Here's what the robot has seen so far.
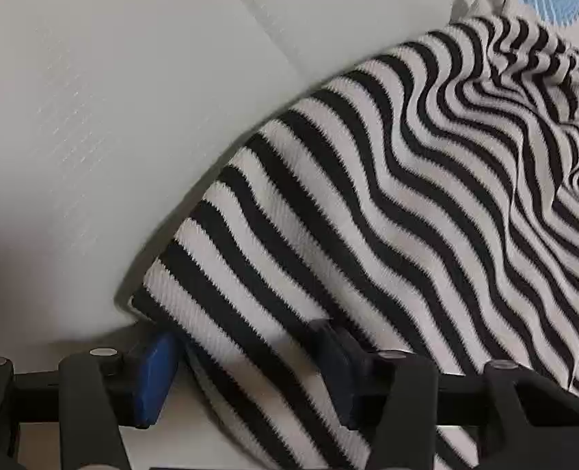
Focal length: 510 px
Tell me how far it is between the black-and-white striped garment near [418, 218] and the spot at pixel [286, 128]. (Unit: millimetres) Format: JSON {"estimate_mm": 60}
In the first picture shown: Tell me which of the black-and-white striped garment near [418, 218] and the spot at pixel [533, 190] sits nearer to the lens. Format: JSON {"estimate": "black-and-white striped garment near [418, 218]"}
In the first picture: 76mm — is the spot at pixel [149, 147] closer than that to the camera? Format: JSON {"estimate": false}
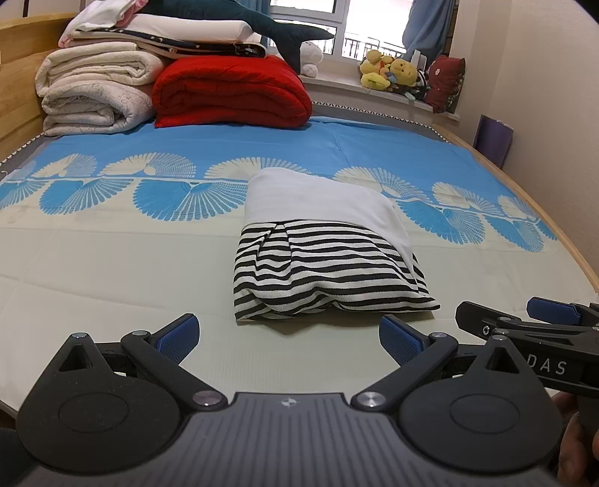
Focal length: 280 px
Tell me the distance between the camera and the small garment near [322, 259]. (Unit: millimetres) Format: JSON {"estimate_mm": 333}
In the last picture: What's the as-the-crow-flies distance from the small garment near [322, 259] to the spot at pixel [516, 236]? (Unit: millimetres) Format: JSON {"estimate_mm": 655}
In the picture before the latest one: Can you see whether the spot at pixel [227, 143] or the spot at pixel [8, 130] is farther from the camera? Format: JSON {"estimate": "spot at pixel [227, 143]"}
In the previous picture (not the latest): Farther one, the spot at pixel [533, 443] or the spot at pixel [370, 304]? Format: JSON {"estimate": "spot at pixel [370, 304]"}
